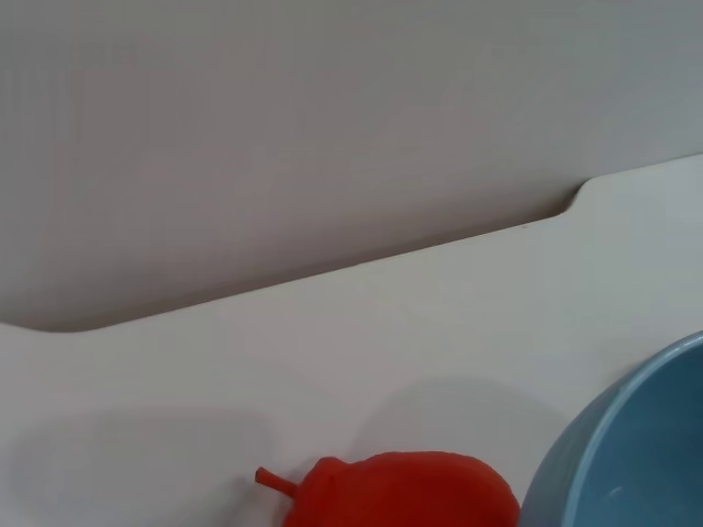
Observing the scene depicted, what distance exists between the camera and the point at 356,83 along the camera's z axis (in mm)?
297

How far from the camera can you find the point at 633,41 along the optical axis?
367 mm

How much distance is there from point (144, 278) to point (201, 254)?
30mm

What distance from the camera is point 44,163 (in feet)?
0.84

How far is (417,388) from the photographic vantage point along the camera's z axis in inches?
12.93

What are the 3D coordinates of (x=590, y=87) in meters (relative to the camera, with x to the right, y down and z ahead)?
(0.139, -0.102, 0.383)

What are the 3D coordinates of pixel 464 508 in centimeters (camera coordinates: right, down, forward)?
(4.1, 8.2, 22.8)

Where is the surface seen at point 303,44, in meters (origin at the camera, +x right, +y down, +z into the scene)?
(-0.016, -0.088, 0.267)

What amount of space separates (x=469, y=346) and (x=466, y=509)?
0.437 ft

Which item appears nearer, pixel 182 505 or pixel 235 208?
pixel 182 505

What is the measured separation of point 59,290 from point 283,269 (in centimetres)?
11.9

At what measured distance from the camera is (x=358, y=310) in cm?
35.1

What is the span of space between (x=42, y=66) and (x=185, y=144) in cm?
6.6

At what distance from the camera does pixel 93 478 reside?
0.27 m

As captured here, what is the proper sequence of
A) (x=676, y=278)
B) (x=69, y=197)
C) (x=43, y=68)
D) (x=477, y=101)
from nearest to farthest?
1. (x=43, y=68)
2. (x=69, y=197)
3. (x=477, y=101)
4. (x=676, y=278)

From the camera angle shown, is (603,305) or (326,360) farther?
(603,305)

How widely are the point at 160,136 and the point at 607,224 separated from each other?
11.91 inches

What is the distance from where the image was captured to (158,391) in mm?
296

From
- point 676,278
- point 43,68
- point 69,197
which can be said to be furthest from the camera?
point 676,278

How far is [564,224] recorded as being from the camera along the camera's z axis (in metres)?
0.43

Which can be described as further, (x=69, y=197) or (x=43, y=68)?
(x=69, y=197)

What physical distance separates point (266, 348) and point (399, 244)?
130 mm

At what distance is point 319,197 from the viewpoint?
0.35 m
